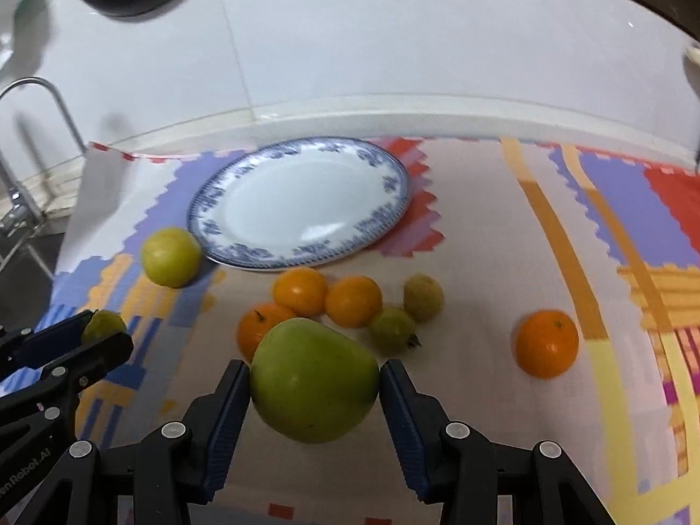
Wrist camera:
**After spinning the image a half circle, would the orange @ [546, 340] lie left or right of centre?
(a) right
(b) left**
(b) left

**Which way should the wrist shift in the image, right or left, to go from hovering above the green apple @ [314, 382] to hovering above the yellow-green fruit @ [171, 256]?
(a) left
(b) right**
(a) left

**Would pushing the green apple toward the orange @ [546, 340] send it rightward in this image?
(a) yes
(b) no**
(a) yes

